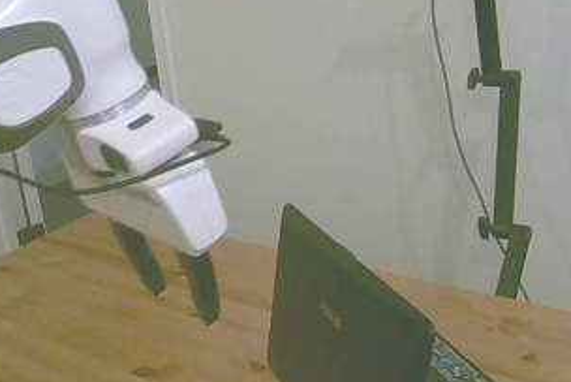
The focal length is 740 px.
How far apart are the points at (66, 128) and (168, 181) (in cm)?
9.7
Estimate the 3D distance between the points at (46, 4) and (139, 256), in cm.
28.0
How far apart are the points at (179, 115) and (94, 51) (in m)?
0.082
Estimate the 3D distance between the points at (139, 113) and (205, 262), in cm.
14.4
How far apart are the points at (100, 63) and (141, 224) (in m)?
0.152
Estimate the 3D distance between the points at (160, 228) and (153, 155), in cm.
8.3
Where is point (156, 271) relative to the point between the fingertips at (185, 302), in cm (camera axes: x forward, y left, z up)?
2.6, 2.9, 2.3
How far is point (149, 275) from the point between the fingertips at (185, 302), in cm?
4.6
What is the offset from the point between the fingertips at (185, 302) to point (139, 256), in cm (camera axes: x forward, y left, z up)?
1.1, 4.4, 4.1
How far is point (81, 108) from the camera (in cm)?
57.5
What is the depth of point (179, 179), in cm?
56.3
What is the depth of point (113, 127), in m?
0.579
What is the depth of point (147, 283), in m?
0.720
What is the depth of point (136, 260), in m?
0.713
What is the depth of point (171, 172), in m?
0.564
